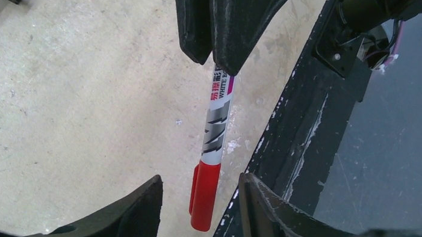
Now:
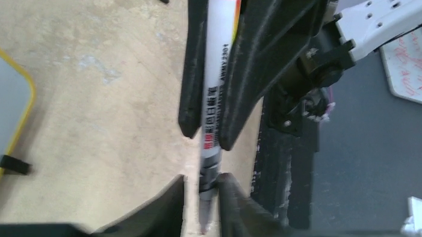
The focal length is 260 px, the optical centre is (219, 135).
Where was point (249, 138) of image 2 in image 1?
[286, 59]
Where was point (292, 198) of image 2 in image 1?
[316, 140]
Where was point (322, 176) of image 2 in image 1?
[356, 130]
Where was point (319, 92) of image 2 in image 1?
[384, 37]
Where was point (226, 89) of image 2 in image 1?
moved
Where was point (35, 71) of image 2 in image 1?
out of view
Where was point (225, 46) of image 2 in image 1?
out of view
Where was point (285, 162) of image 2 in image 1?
[320, 100]
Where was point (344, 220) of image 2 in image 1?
[366, 185]
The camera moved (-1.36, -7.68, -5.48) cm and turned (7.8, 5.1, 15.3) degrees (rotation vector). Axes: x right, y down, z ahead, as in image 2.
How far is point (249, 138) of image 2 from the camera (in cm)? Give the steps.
Match in image 1: (286, 59)
Lens distortion: small
With the camera's turn undone = (286, 59) rotated by (-7.8, -5.1, -15.3) degrees = (244, 86)
Parallax in y = 86 - 138 = -52 px
Pixels from centre = 86 - 135 = -49 px
Depth = (focal length * move down - pixels from centre * move ahead) / parallax = (260 * (-7.68) - (-49) * (-5.48)) / (-52) = (-1996.8 - 268.52) / (-52) = -2265.32 / (-52) = 43.6 cm
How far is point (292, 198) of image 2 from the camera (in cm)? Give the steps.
Match in image 1: (316, 140)
Lens distortion: small
With the camera's turn undone = (316, 140) rotated by (-7.8, -5.1, -15.3) degrees = (294, 152)
Parallax in y = 152 - 198 = -46 px
Pixels from centre = 152 - 135 = 17 px
Depth = (focal length * move down - pixels from centre * move ahead) / parallax = (260 * (-7.68) - 17 * (-5.48)) / (-46) = (-1996.8 - (-93.16)) / (-46) = -1903.64 / (-46) = 41.4 cm
